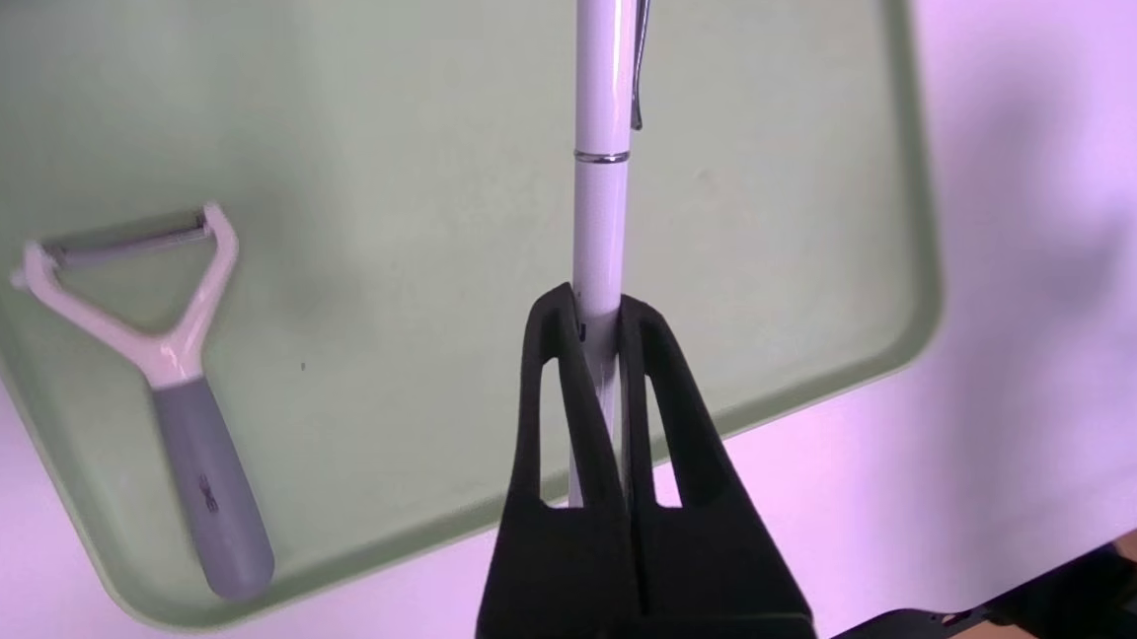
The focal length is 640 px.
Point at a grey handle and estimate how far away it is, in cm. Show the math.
Location: (215, 495)
Endpoints: (174, 387), (251, 597)
Apparent span = √((251 - 174)² + (597 - 387)²) = 224 px
True span ≈ 8.2 cm
Depth = focal length × true span / apparent span = 640 × 8.2 / 224 = 23.4 cm
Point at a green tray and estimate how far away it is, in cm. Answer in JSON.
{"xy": [346, 103], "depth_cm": 23.5}
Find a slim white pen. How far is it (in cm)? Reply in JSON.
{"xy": [610, 22], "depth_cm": 9.0}
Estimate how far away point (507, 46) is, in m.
0.246
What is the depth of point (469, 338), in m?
0.260
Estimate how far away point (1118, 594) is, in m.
0.373
